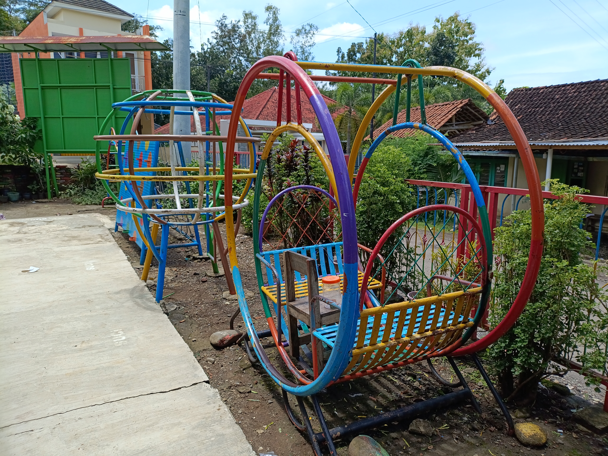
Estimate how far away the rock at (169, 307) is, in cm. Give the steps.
Edges: (162, 310), (175, 303)
Actual size: about 12.5 cm
Size in the image = sqrt((175 - 162)^2 + (310 - 303)^2) = 15 px
Focal length: about 440 px
Distance from the camera = focal length * actual size / size in the image = 440 * 12.5 / 15 = 366.7 cm
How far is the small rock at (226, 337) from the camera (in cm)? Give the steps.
Edges: (209, 340), (242, 334)
Actual size: about 24.9 cm
Size in the image = sqrt((242 - 209)^2 + (340 - 334)^2) = 34 px
Distance from the camera = focal length * actual size / size in the image = 440 * 24.9 / 34 = 322.2 cm
